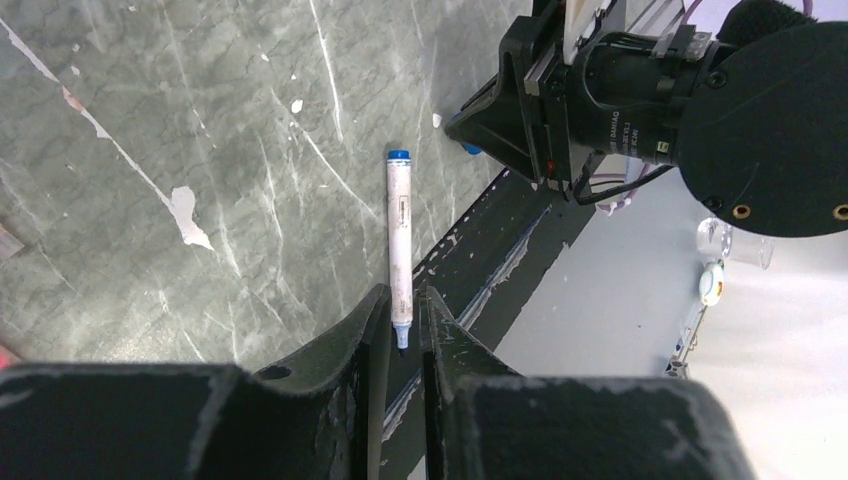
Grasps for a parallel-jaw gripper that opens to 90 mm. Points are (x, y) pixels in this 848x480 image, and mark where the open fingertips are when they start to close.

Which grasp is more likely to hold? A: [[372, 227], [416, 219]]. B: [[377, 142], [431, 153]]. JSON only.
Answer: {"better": "A", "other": "slips"}

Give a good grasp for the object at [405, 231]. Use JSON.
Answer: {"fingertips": [[375, 260], [414, 253]]}

